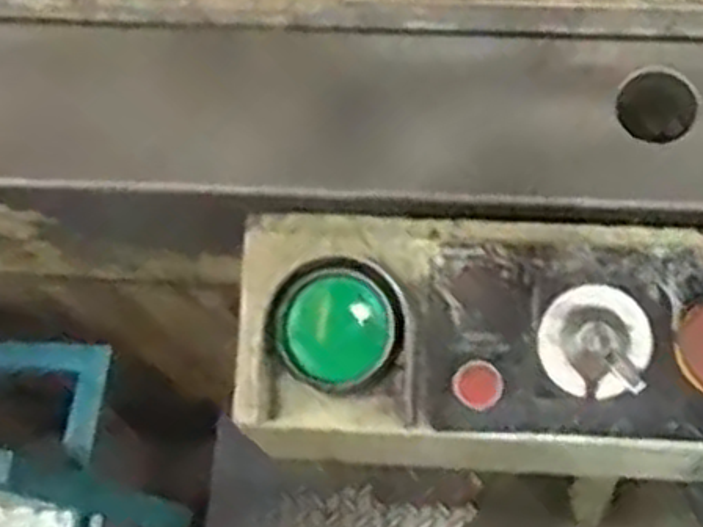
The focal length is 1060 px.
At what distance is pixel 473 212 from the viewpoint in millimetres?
657

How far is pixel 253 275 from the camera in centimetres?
67.7

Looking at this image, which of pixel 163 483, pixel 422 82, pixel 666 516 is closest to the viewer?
pixel 422 82

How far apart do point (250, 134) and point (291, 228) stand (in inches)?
3.15

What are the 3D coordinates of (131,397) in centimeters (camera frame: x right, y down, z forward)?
(-31.3, 19.3, 157.2)

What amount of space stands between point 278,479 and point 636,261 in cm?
81.1

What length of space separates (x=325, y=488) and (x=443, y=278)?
0.72 m

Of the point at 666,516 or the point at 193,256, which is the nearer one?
the point at 193,256

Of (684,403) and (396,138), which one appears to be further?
(396,138)

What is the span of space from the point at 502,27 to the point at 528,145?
0.08 metres

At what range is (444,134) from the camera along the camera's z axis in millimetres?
692

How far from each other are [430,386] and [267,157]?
0.19m

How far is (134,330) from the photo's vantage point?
109.4 centimetres

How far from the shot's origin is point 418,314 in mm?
659

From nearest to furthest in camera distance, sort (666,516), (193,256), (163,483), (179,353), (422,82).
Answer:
(422,82) → (193,256) → (179,353) → (666,516) → (163,483)

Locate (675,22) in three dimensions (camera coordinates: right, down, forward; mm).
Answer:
(201, -150, 642)

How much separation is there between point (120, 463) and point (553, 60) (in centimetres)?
110.2

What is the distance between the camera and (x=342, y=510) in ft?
4.29

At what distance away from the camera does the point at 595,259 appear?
640 millimetres

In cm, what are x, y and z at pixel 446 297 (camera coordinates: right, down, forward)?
(5.9, 2.1, 65.8)

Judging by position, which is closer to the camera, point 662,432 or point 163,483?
point 662,432

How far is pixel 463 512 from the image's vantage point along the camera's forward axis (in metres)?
1.32

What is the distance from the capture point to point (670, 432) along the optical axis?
0.62 m
